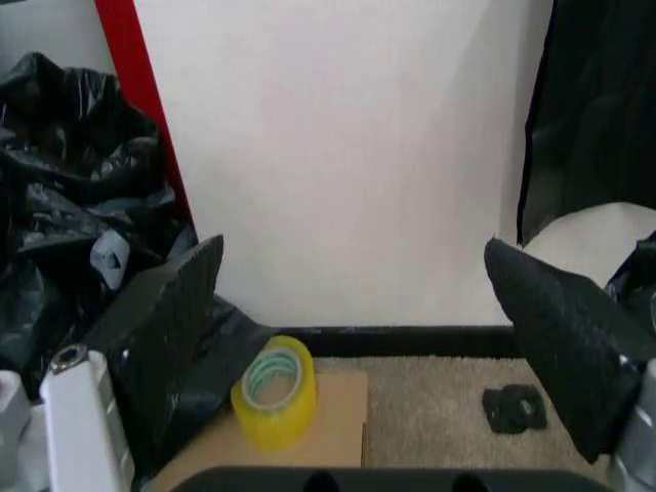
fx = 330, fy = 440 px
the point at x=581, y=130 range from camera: 38.4 centimeters.
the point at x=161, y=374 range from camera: 8.4 centimeters.
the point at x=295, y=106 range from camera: 45.0 centimeters.
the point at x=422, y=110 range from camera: 43.1 centimeters.
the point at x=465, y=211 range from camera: 48.0 centimeters.
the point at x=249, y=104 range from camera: 45.8 centimeters.
